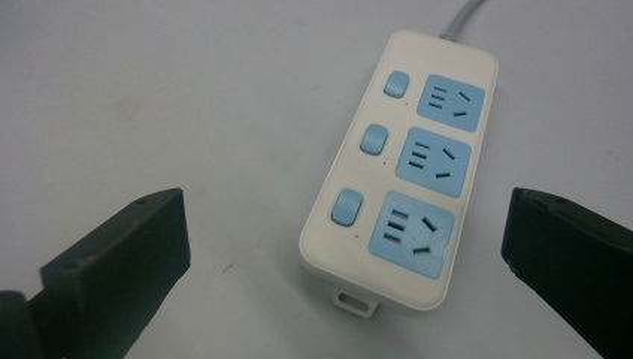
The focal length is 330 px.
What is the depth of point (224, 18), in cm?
26.0
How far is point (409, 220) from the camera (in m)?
0.15
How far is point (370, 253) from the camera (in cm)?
14.8
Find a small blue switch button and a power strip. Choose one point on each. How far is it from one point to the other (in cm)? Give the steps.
Small blue switch button: at (348, 204), depth ≈ 15.7 cm
Power strip: at (378, 243), depth ≈ 15.0 cm
Offset in the image plane ≈ 2.2 cm
Depth offset = 15.7 - 15.0 = 0.7 cm
Total distance = sqrt(offset in the image plane^2 + depth offset^2) = sqrt(2.2^2 + 0.7^2) = 2.3 cm
